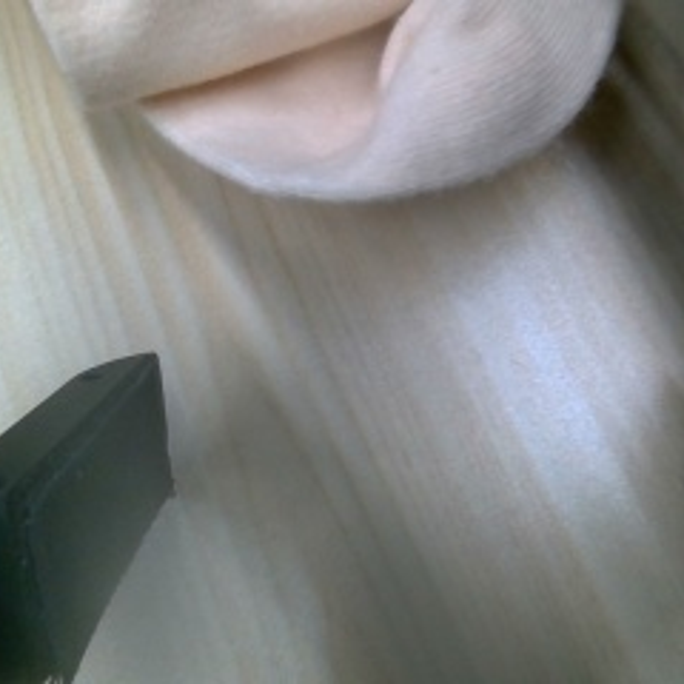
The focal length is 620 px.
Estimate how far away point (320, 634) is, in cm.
9.9
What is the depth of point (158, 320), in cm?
10.8
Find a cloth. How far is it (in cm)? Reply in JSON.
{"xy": [346, 86], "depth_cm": 10.1}
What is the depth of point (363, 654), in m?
0.098
